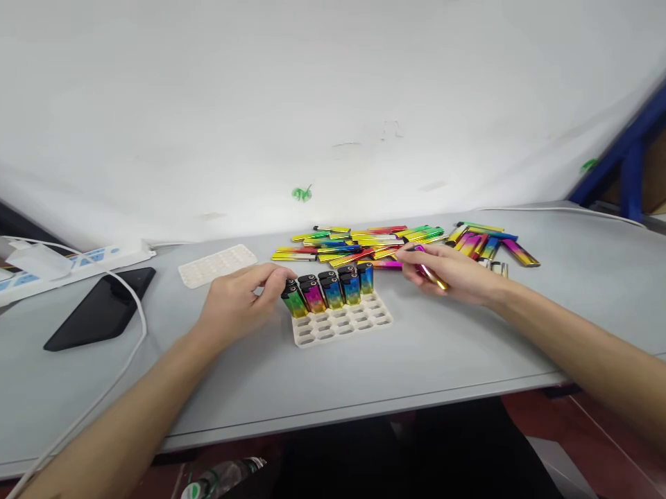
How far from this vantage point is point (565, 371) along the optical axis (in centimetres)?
19.8

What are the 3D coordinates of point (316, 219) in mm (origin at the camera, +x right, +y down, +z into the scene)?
(-33, -85, 474)

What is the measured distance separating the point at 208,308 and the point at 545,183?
0.707m

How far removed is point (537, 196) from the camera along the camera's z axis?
0.503m

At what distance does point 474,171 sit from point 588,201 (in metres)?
0.336

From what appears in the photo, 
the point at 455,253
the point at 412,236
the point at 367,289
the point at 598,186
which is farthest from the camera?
the point at 598,186

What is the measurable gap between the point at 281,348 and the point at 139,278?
1.031 feet

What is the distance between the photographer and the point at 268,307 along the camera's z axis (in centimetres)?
22.1

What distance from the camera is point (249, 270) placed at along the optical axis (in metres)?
0.229

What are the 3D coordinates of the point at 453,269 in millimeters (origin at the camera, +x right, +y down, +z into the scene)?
(128, 28, 228)

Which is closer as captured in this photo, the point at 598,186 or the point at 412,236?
the point at 412,236

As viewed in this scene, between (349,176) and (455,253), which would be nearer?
(455,253)

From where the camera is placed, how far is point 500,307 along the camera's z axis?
22.4 cm

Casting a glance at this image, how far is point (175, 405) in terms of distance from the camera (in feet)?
0.648

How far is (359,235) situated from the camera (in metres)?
0.410

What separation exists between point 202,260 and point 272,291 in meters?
0.265

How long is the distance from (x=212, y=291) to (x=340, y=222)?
0.328 m

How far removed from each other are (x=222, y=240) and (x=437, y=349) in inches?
18.46

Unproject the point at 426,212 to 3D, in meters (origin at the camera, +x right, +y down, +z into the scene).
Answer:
(0.217, -0.113, 0.503)

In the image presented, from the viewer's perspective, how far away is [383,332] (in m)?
0.257

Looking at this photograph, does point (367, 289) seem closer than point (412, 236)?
Yes

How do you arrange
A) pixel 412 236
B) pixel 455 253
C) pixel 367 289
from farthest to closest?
pixel 412 236
pixel 367 289
pixel 455 253

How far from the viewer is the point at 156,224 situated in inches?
18.52
